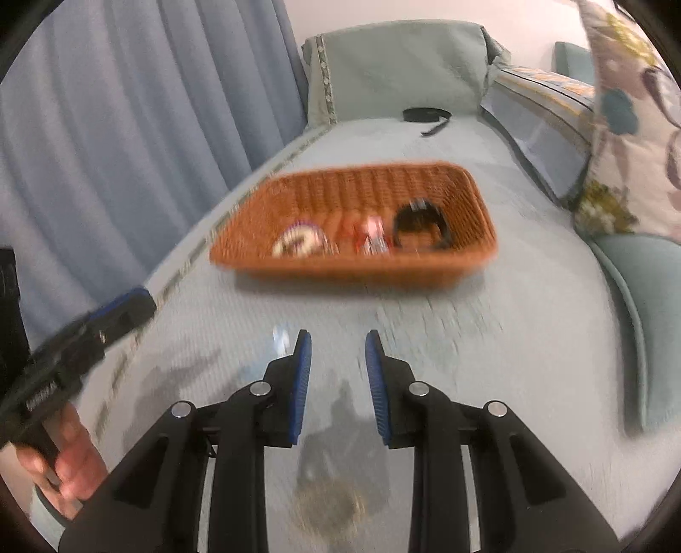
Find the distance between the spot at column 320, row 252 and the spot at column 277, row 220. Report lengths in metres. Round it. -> 0.12 metres
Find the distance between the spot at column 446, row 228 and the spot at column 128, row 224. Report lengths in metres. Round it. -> 0.61 metres
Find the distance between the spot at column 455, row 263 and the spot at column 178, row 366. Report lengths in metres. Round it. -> 0.30 metres
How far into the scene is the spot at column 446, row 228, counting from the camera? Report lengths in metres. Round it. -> 0.25 metres
